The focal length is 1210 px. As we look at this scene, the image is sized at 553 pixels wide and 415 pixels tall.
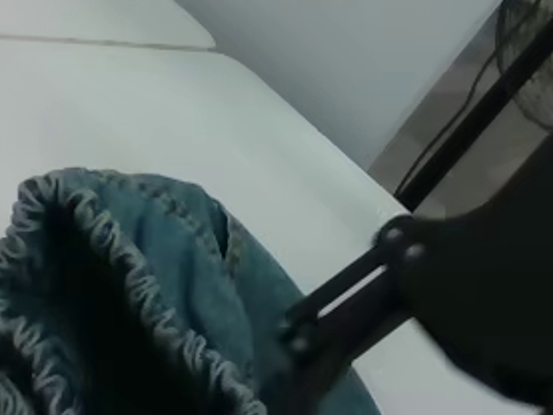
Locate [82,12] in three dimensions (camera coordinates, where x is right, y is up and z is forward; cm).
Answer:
(-12.9, 12.9, 80.3)

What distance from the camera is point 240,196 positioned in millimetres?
721

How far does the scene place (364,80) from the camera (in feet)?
3.107

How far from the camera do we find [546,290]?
1.008 feet

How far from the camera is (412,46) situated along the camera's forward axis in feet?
3.058

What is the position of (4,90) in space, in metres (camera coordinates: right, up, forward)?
(-0.142, 0.061, 0.637)

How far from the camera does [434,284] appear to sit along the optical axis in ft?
1.057

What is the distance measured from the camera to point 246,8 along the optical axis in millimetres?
977

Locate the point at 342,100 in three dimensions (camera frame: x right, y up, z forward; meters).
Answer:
(0.052, 0.084, 0.955)

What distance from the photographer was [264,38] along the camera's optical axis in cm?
97.3

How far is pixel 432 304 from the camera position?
32.0cm

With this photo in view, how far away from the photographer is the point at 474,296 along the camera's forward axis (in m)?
0.315
